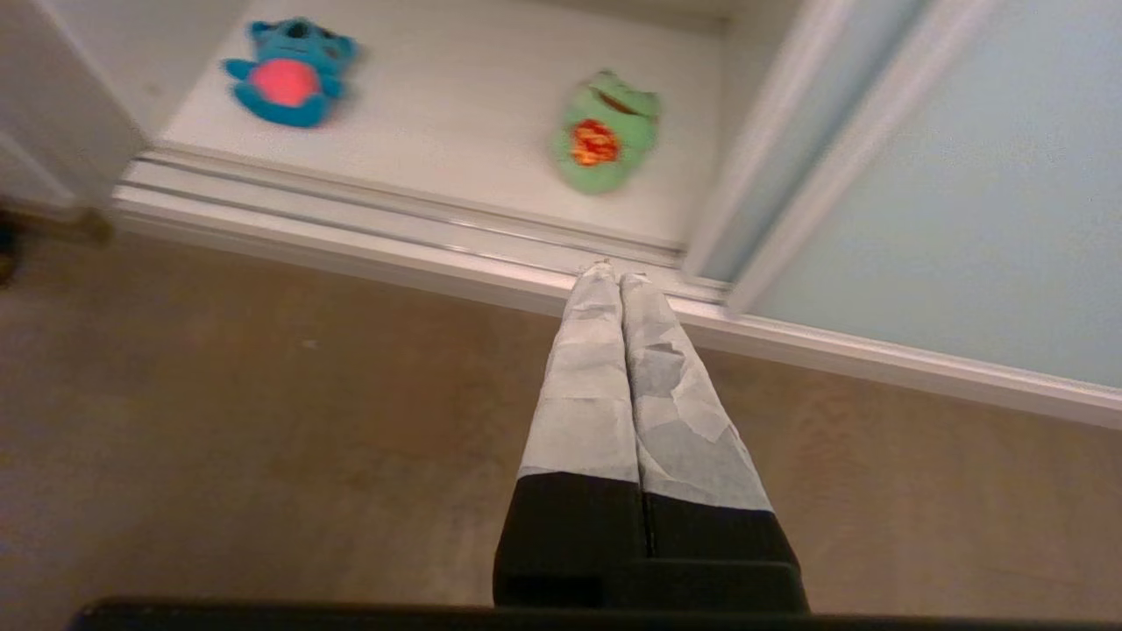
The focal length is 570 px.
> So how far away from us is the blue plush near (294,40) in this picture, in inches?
29.9 in
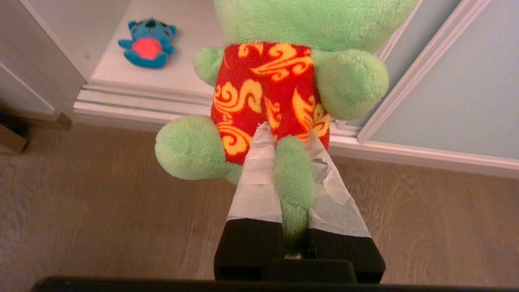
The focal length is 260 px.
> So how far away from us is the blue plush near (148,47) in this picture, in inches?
29.3 in
